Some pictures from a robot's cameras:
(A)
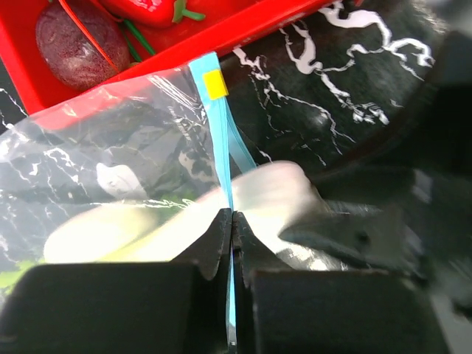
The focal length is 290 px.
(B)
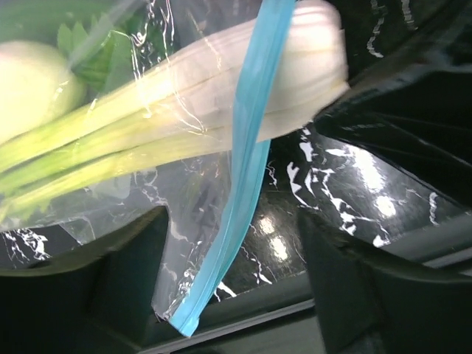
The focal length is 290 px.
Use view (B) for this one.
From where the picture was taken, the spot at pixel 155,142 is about 16.7 cm away.
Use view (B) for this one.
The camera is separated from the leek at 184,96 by 14.9 cm.
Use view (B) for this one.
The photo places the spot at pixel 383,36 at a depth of 17.6 cm.
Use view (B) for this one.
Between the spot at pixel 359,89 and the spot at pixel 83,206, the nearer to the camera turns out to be the spot at pixel 359,89.
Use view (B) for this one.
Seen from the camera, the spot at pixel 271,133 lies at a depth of 14.7 cm.
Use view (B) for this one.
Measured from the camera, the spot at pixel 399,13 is 17.1 cm away.
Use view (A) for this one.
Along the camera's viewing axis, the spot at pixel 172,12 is 21.3 cm out.
